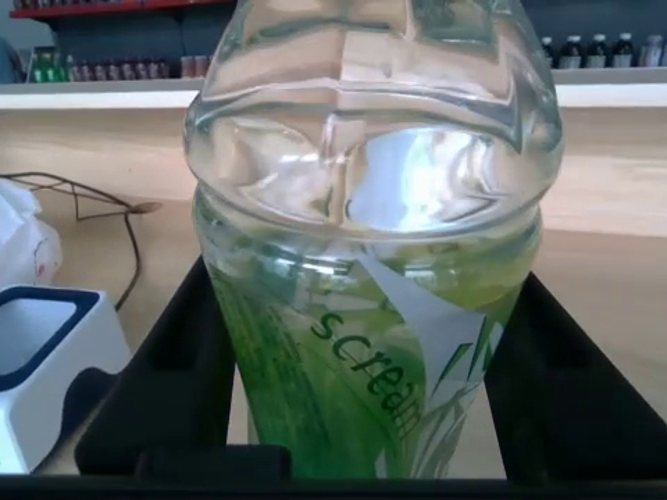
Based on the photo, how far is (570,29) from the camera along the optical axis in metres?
1.680

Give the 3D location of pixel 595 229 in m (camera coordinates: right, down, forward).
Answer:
(0.291, -0.023, 0.514)

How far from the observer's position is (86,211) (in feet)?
2.213

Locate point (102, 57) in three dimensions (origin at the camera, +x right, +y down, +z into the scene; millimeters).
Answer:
(-1139, -949, 2203)

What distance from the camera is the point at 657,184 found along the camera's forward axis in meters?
0.473

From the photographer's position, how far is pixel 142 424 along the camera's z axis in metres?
0.069

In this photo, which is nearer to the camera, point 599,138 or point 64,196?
point 599,138

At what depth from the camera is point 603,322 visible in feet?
1.246

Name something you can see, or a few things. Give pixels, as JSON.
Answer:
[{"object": "green bottle", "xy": [378, 278]}]

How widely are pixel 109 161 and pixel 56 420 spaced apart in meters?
0.537

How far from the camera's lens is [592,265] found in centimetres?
45.4

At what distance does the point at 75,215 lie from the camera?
2.180 feet

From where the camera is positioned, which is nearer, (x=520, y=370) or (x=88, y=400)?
(x=520, y=370)

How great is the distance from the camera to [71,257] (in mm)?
545

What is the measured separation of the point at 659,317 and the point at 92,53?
2.554 metres

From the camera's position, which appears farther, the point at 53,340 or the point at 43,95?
the point at 43,95

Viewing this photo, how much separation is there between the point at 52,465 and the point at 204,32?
2.121 metres
